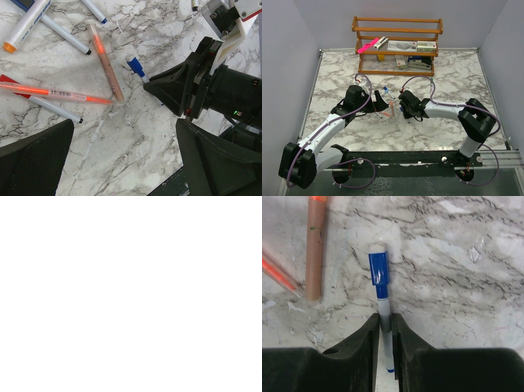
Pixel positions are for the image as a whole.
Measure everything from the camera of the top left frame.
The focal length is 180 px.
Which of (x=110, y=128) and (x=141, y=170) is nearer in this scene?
(x=110, y=128)

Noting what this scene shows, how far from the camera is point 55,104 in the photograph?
0.224m

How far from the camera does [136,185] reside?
31.2 centimetres

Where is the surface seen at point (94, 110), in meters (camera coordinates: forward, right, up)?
(0.257, -0.052, -0.017)

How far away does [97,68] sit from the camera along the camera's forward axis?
0.256 meters

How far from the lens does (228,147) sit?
0.082 meters

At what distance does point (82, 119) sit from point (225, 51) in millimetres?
192

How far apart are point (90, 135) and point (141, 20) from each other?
0.665 ft

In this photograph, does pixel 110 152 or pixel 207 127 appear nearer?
pixel 110 152

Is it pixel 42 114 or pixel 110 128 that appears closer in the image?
pixel 42 114

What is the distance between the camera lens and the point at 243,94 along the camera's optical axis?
0.196 meters

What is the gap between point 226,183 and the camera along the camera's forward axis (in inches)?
2.79

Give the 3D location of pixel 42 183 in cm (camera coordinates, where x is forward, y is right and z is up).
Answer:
(9.7, -4.9, -4.7)

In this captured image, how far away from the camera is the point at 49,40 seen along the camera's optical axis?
0.707ft

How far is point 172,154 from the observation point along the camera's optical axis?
0.367 metres

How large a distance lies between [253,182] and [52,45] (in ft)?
0.757

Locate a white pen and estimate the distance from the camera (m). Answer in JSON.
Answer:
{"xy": [54, 107], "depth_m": 0.218}

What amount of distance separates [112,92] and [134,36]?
0.101 metres
